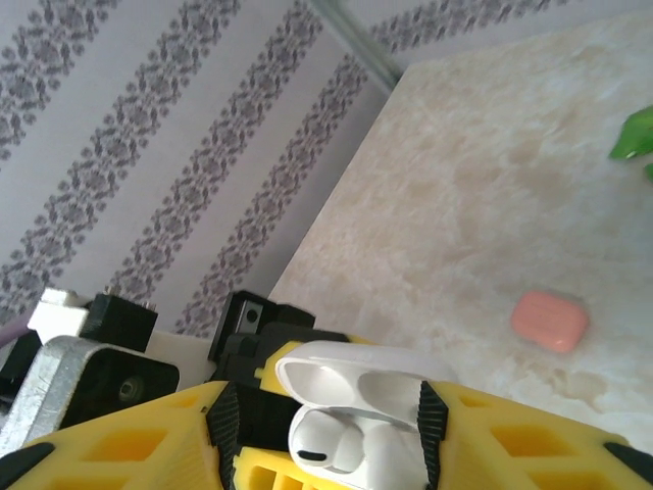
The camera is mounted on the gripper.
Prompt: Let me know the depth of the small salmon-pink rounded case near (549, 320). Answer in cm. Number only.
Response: 34

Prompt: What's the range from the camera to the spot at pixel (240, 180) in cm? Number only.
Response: 73

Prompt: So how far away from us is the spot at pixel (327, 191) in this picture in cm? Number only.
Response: 82

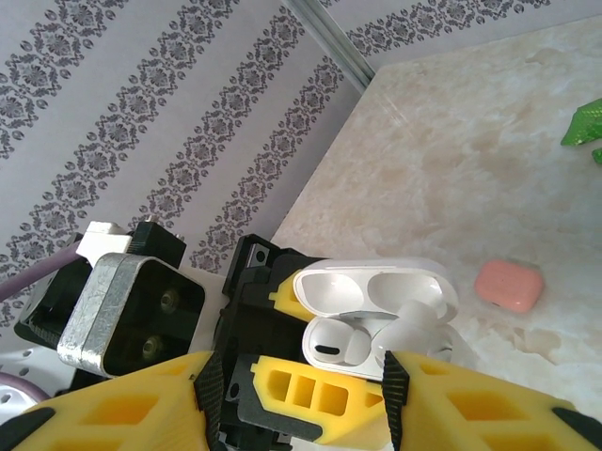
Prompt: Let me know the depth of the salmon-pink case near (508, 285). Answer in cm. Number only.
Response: 36

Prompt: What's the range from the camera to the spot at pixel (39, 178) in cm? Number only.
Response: 58

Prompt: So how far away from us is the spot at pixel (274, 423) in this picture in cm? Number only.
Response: 14

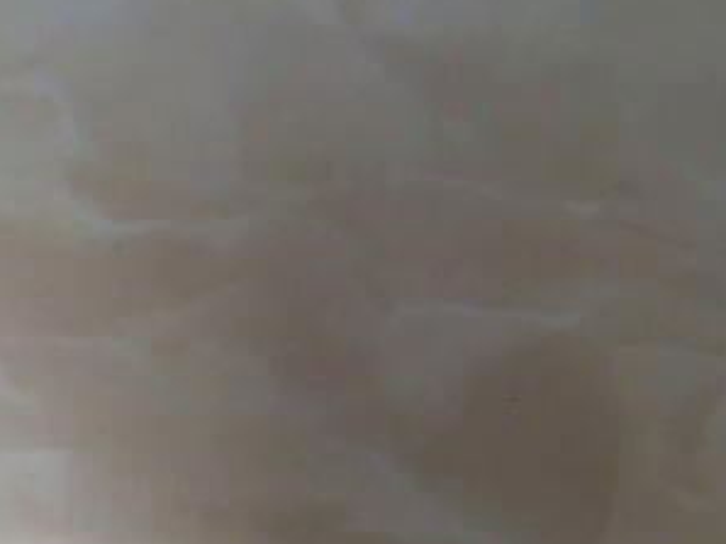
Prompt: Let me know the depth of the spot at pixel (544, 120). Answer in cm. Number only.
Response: 11

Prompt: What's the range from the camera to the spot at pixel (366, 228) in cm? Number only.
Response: 11

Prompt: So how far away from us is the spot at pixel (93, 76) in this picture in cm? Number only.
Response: 11

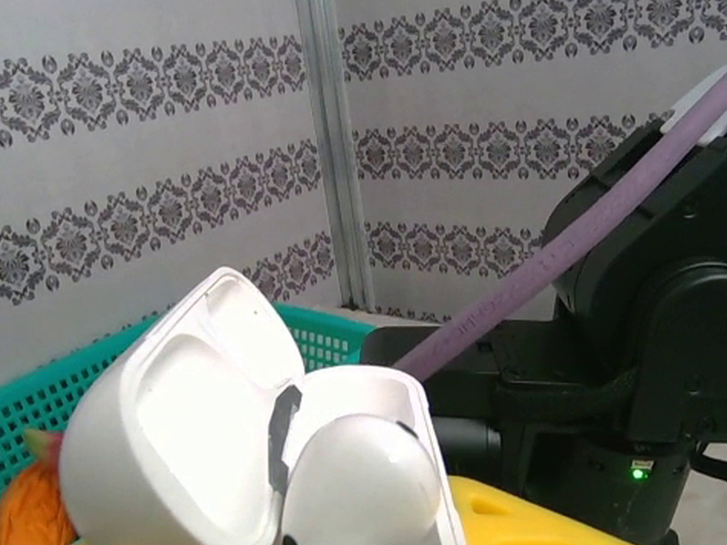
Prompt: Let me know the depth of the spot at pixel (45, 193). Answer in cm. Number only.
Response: 55

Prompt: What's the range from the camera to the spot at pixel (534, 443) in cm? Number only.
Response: 21

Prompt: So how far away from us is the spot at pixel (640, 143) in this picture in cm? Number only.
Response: 21

